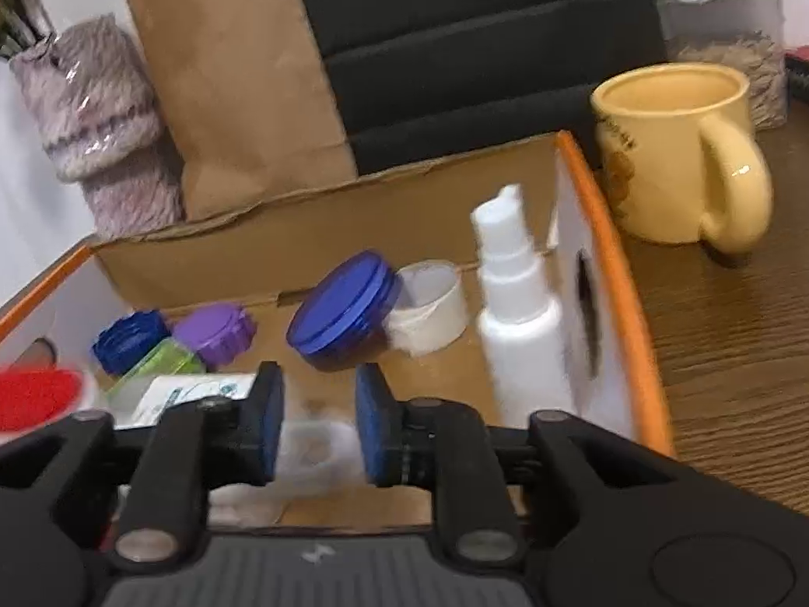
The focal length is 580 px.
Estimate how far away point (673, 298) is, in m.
0.238
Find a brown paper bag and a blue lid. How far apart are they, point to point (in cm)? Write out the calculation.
Brown paper bag: pixel (233, 62), depth ≈ 49.9 cm
Blue lid: pixel (355, 297), depth ≈ 27.7 cm
Gap in the image plane ≈ 20.8 cm
Depth gap = 49.9 - 27.7 = 22.2 cm
Total distance = sqrt(gap in the image plane^2 + depth gap^2) = sqrt(20.8^2 + 22.2^2) = 30.4 cm
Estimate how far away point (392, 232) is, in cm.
32.8
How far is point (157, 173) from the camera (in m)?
0.591
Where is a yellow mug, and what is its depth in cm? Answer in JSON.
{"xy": [683, 160], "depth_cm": 24.7}
